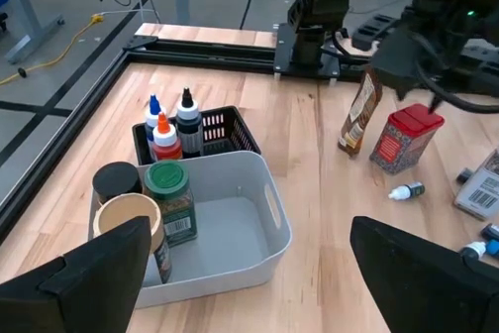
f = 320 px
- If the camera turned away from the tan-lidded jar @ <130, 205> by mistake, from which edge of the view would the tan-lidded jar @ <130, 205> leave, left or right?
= left
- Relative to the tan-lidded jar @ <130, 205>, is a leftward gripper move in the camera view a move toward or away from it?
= toward
